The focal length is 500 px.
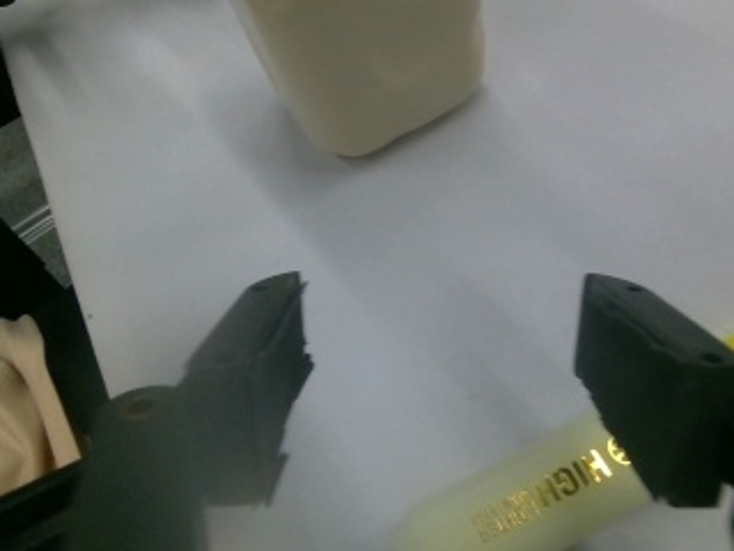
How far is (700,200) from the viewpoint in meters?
0.16

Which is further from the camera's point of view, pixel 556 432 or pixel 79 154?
pixel 79 154

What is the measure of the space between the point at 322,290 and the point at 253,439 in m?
0.11

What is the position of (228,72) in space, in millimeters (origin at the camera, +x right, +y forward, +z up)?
(-72, 265, 106)

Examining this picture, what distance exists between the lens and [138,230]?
222 millimetres

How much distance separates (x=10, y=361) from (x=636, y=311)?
367 mm

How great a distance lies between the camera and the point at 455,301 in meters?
0.17

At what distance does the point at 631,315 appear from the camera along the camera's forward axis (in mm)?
79

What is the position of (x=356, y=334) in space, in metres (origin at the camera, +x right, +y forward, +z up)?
(-0.003, 0.171, -0.020)

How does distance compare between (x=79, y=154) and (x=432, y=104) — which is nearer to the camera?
(x=432, y=104)

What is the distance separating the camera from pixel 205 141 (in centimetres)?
24.1

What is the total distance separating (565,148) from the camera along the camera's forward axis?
188 millimetres

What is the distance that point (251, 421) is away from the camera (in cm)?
7.2

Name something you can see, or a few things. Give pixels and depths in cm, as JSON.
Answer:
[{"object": "highlighter", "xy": [537, 501], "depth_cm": 12.0}]

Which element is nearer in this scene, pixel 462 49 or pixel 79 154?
pixel 462 49

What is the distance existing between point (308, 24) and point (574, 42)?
0.426ft

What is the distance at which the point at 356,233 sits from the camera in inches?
7.56

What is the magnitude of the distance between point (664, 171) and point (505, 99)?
7.0cm
